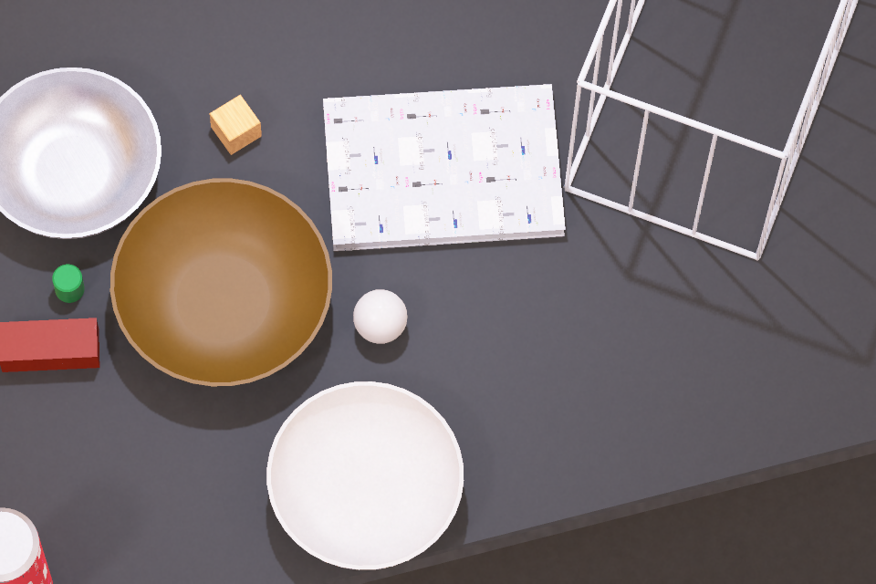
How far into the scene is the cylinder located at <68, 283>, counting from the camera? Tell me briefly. 2.70m from the camera.
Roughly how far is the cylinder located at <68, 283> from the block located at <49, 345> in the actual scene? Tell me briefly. I'd say 0.05m.
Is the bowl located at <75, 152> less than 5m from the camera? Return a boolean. True
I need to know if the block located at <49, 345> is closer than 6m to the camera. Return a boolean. True
